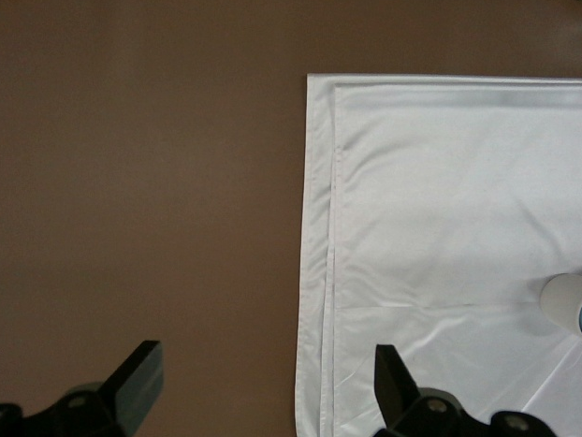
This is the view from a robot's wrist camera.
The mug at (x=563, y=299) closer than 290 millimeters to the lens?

No

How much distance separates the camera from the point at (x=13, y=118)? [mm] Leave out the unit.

579

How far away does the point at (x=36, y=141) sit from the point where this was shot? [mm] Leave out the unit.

581

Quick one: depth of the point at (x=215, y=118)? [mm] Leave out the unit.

573

